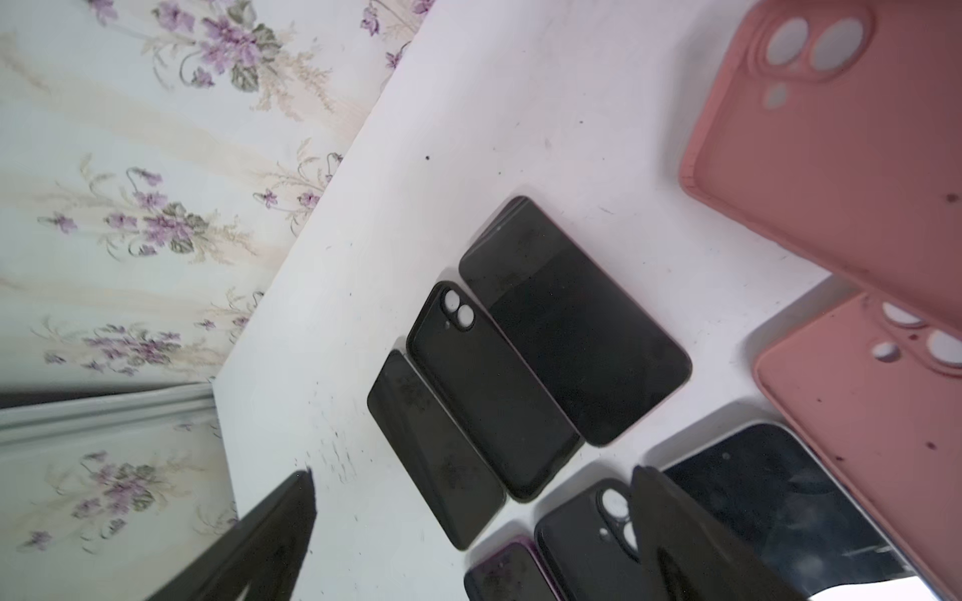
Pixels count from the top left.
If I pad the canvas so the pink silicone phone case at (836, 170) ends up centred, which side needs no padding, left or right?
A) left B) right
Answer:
A
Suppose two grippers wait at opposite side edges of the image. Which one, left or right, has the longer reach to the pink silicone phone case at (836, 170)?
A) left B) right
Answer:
A
